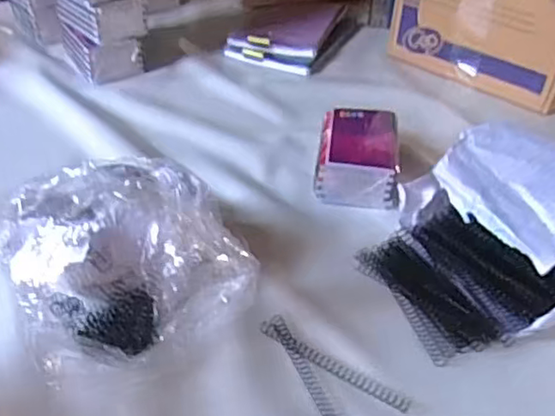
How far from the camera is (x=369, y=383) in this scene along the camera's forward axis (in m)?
0.531

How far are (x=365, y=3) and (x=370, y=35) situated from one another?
9.1cm

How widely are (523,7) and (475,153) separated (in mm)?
364

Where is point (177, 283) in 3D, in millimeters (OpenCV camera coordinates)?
(-98, 76, 571)

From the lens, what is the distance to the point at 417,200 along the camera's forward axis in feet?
2.268

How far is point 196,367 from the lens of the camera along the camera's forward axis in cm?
52.9

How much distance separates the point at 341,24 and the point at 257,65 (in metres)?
0.186

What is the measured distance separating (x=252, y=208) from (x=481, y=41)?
1.488 ft

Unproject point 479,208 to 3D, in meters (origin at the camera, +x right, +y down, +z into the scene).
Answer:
(0.186, 0.006, 0.571)

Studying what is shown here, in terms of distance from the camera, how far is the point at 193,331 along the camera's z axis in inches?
21.55

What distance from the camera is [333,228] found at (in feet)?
2.297

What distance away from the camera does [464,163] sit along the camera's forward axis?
607mm

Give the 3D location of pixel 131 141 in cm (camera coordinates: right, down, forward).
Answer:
(-20.5, -8.7, 84.9)

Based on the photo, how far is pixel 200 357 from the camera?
0.536 meters

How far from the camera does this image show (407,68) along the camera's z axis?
1031mm

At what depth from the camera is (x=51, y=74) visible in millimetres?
967
